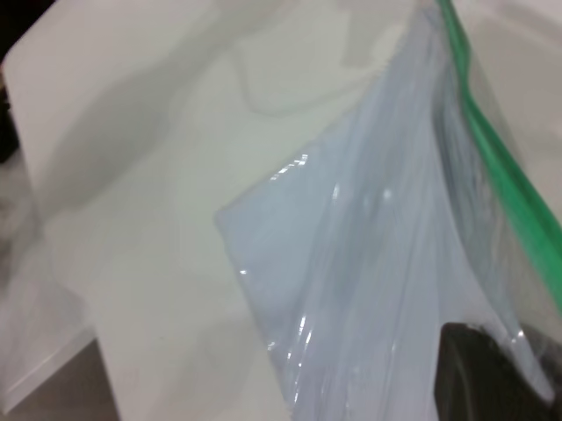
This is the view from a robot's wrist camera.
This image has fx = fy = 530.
Checking the surface at (194, 270) against the surface at (95, 253), the farther from the camera turns out to be the surface at (95, 253).
Measured point to point, the surface at (284, 167) and the surface at (95, 324) are 8.3 in apart.
The Euclidean distance from the surface at (349, 229) to the surface at (194, 270) measures 5.3 in.
